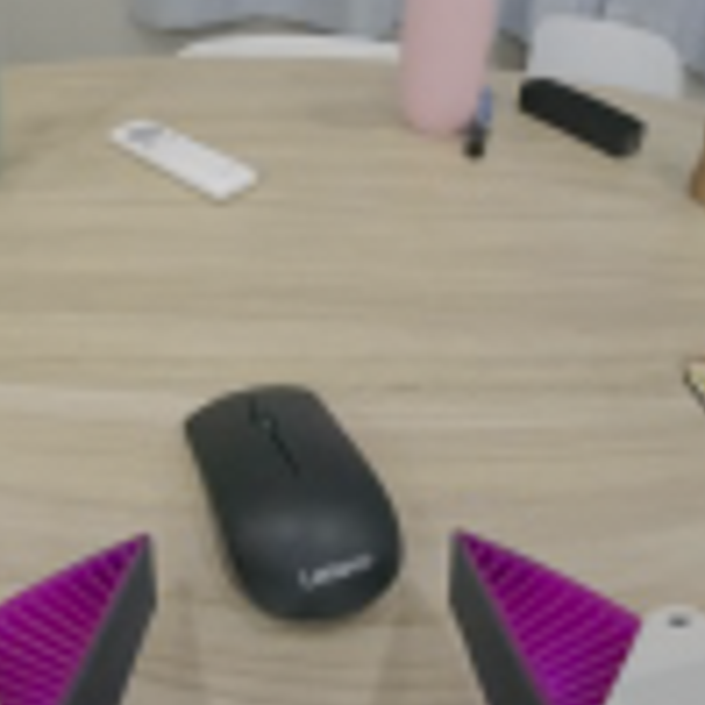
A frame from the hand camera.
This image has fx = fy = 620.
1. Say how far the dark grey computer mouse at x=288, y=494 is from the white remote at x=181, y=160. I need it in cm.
29.9 centimeters.
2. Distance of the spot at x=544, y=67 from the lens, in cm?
97.3 centimeters.
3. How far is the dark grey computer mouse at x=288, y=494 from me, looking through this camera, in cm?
20.2 centimeters.
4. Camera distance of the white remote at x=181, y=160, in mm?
416 millimeters.
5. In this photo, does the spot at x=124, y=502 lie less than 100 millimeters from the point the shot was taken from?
No.
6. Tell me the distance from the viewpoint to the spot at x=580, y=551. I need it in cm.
22.7 centimeters.
